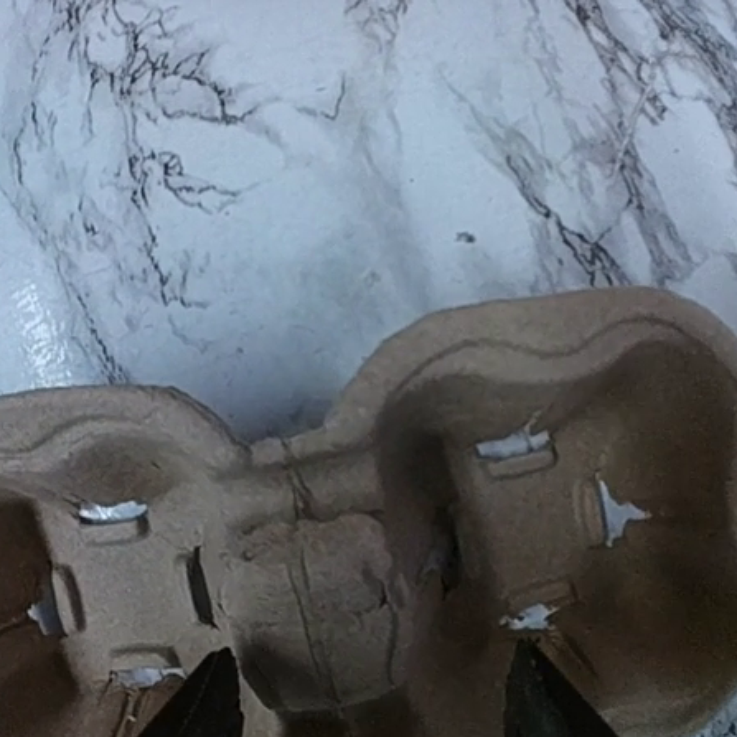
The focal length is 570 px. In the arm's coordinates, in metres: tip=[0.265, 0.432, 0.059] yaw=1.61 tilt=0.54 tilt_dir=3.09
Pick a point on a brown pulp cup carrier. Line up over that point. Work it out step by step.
Brown pulp cup carrier: pixel (371, 556)
Going straight down, the gripper lands at: (373, 676)
Error right in the picture: about 0.000 m
Error up in the picture: about 0.024 m
Picture right, in the arm's axes = (cos(yaw), sin(yaw)) = (cos(1.61), sin(1.61)) = (-0.039, 0.999)
Picture up, in the arm's axes = (-sin(yaw), cos(yaw)) = (-0.999, -0.039)
Move = error right * picture right + error up * picture up = 0.000 * (-0.039, 0.999) + 0.024 * (-0.999, -0.039) = (-0.024, -0.001) m
Goal = tip + move = (0.265, 0.432) + (-0.024, -0.001) = (0.241, 0.431) m
Distance to move = sqrt((-0.024)^2 + (-0.001)^2) = 0.024 m
Lined up to begin with (within 0.02 m)? 0.024 >= 0.02, so no
